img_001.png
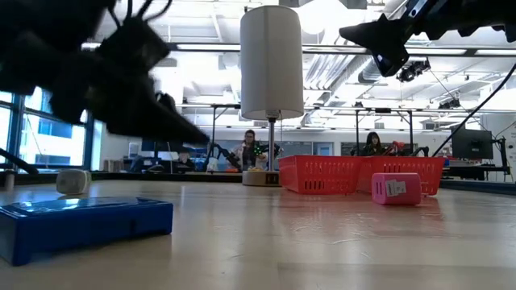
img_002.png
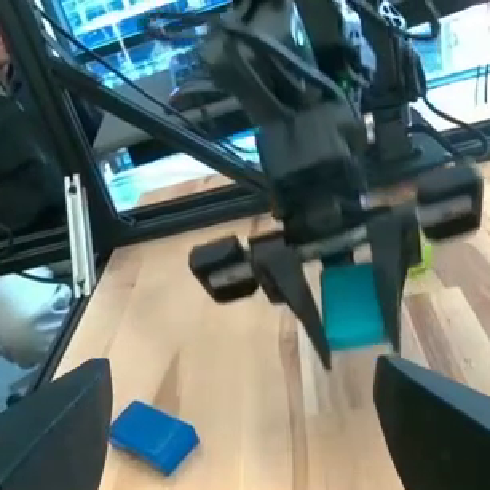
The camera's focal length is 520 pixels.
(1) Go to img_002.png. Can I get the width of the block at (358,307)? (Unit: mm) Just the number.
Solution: 33
